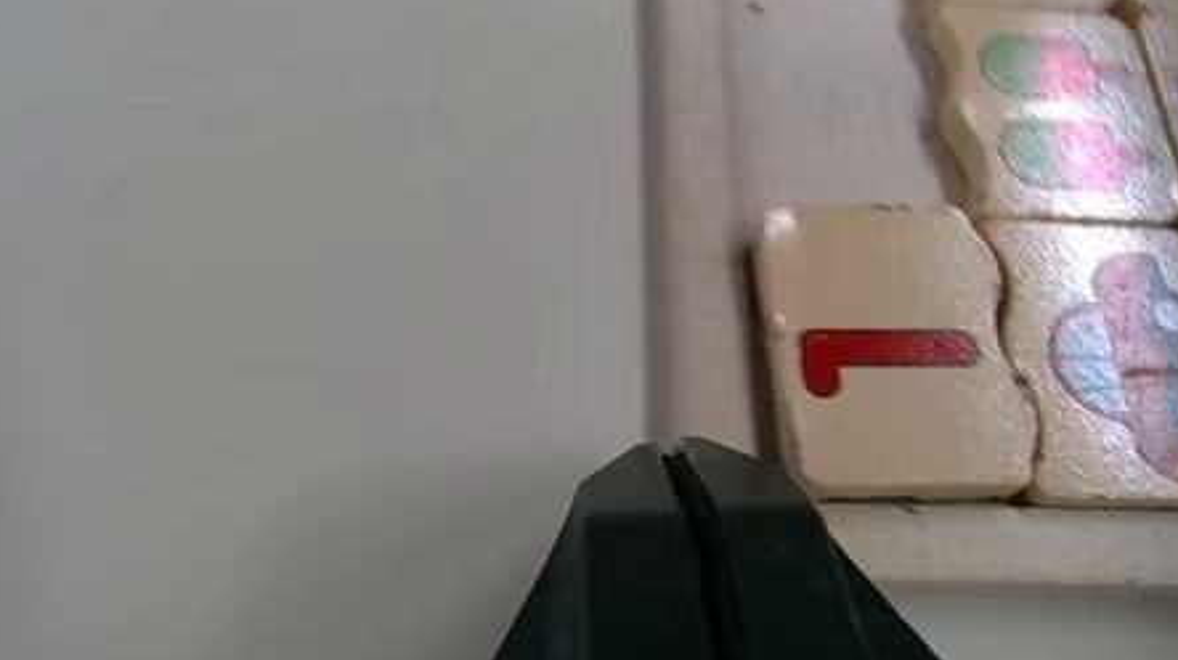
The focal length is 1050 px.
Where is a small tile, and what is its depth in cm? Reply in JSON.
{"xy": [900, 401], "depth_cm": 11.6}
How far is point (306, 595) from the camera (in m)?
0.107
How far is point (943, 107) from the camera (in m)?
0.137
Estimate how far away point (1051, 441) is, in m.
0.115
